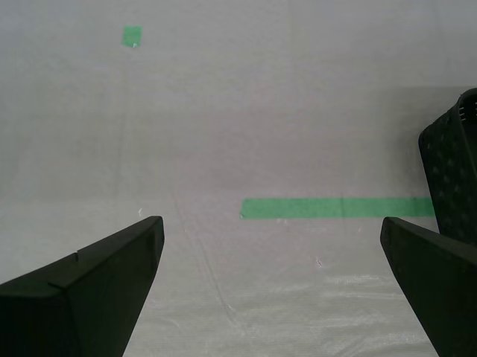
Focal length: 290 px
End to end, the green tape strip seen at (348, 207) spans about 184 mm.
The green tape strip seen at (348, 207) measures 17 mm across.
